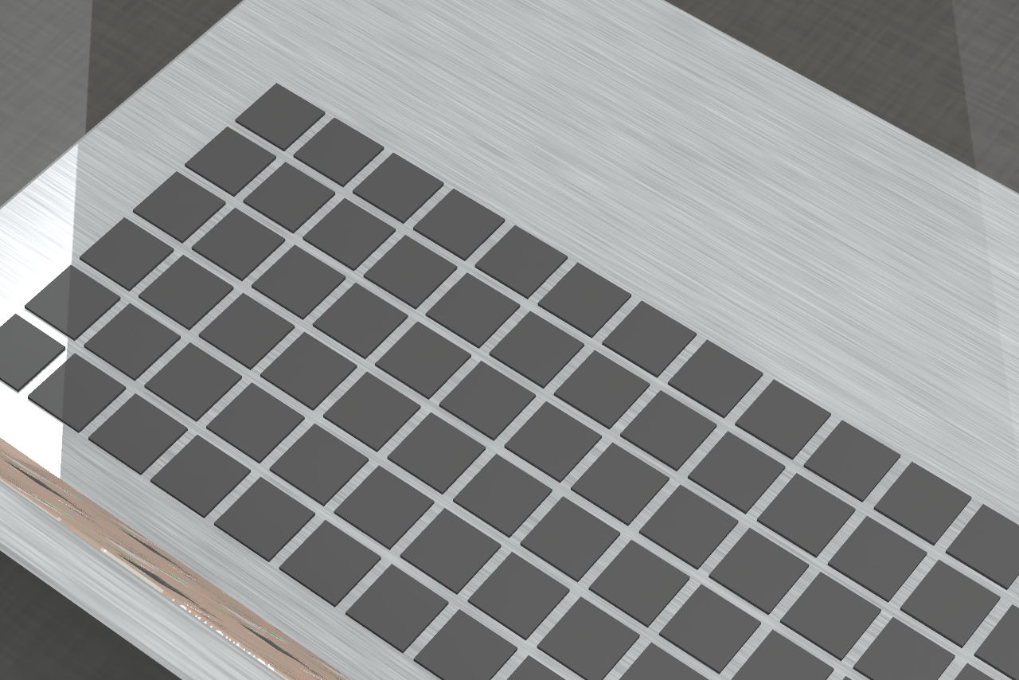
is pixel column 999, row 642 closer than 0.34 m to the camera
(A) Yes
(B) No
(B)
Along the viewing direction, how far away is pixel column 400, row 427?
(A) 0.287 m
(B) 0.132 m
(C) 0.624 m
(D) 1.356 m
(C)
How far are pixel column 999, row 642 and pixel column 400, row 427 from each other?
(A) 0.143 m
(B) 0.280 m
(A)
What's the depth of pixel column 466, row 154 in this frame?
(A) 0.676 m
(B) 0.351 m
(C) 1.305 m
(A)
